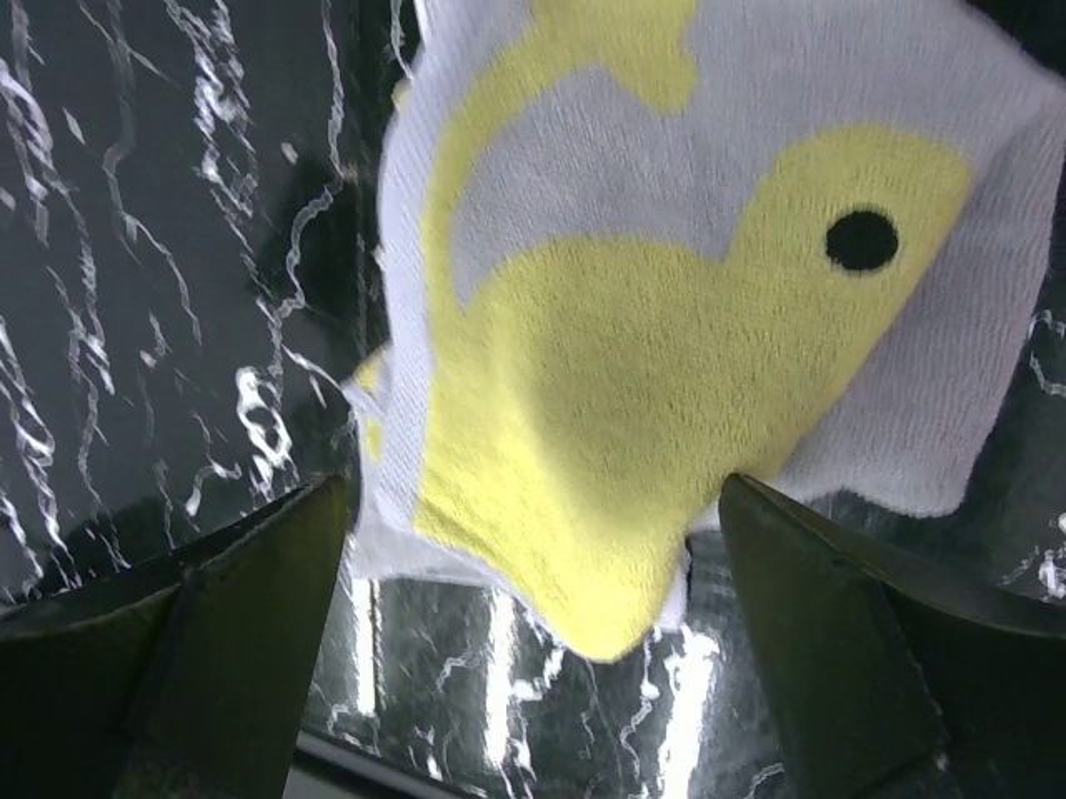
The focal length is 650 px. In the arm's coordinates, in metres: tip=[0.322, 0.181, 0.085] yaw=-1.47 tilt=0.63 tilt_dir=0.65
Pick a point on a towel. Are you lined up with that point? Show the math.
Towel: pixel (705, 240)
Where the gripper would land if lowered vertically: (563, 454)
Gap right in the image ≈ 0.031 m
Gap up in the image ≈ 0.054 m
Image right, in the arm's axes = (cos(yaw), sin(yaw)) = (cos(-1.47), sin(-1.47)) = (0.101, -0.995)
Image up, in the arm's axes = (-sin(yaw), cos(yaw)) = (0.995, 0.101)
Move = gap right × image right + gap up × image up = 0.031 × (0.101, -0.995) + 0.054 × (0.995, 0.101) = (0.057, -0.025) m
New position = tip + move = (0.322, 0.181) + (0.057, -0.025) = (0.379, 0.156) m
Distance to move = √(0.057² + (-0.025)²) = 0.062 m
Lined up (within 0.02 m)? 0.062 ≥ 0.02, so no
